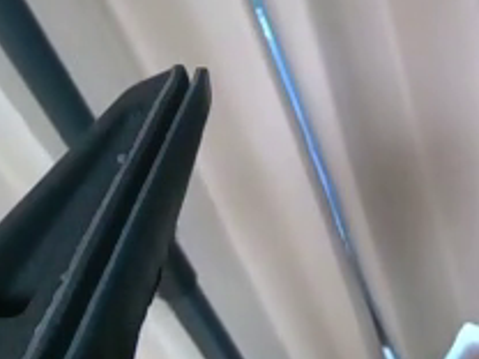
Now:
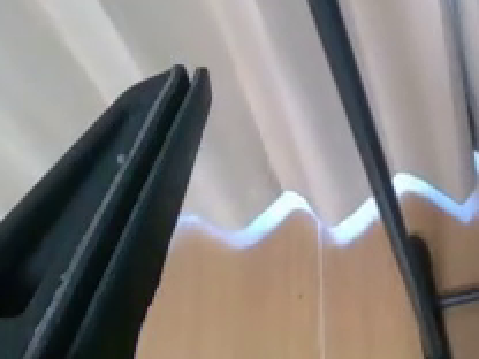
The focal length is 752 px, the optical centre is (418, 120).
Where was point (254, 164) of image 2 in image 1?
out of view
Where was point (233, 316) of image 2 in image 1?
out of view
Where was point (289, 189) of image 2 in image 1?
out of view
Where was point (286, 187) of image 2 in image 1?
out of view
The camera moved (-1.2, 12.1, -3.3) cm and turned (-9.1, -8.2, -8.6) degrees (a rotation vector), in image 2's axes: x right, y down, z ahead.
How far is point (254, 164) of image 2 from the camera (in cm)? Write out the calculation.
Match in image 1: out of view, so can't triangulate
Estimated depth ≈ 109.1 cm
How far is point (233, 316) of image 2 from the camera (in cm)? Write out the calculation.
Match in image 1: out of view, so can't triangulate
Estimated depth ≈ 119.3 cm
